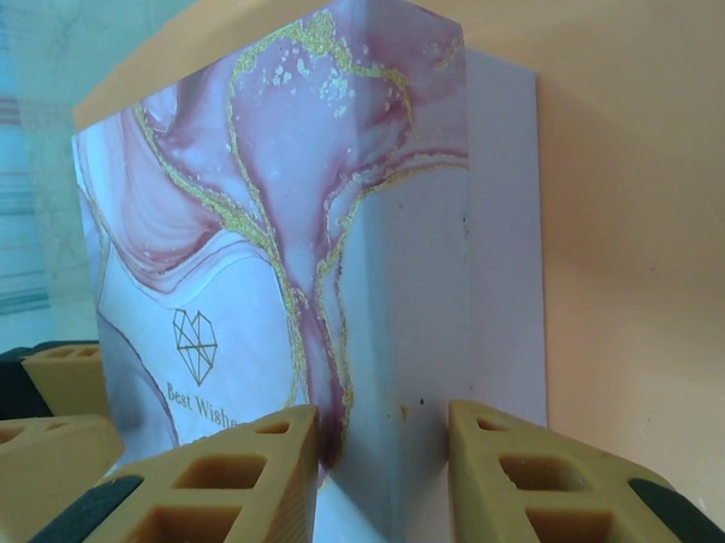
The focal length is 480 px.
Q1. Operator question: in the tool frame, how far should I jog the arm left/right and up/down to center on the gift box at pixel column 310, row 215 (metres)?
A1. left: 0.014 m, up: 0.040 m

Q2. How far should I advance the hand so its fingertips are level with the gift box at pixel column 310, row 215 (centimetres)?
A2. approx. 1.1 cm

